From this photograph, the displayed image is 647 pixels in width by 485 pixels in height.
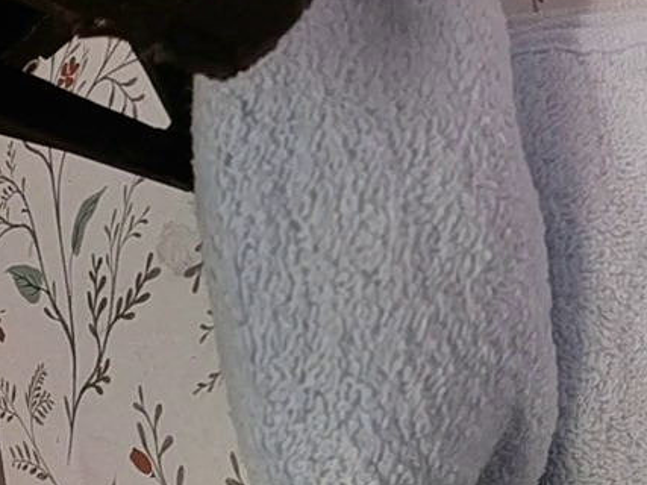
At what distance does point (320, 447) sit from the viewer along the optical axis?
0.227ft

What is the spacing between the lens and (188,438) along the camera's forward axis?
14.5 cm

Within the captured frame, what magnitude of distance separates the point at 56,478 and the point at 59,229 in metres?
0.10

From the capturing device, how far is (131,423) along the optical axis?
0.16 m

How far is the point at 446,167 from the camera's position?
0.251 ft

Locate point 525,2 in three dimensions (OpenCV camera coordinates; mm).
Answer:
(52, -65, 121)

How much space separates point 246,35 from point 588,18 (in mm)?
98

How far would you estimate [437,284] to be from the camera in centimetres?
7.3

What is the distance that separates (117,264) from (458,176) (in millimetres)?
132

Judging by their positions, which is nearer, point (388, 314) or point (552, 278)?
point (388, 314)

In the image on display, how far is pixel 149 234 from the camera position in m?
0.17

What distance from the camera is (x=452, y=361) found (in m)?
0.07

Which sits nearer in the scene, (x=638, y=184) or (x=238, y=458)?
(x=638, y=184)

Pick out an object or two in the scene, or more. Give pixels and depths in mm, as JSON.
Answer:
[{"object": "light blue towel", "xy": [375, 287], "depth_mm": 73}]

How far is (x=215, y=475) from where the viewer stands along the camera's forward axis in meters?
0.14

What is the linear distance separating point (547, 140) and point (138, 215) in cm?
12.9

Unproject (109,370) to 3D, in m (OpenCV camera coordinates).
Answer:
(-0.074, 0.043, 0.165)

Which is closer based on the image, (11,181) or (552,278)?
(552,278)
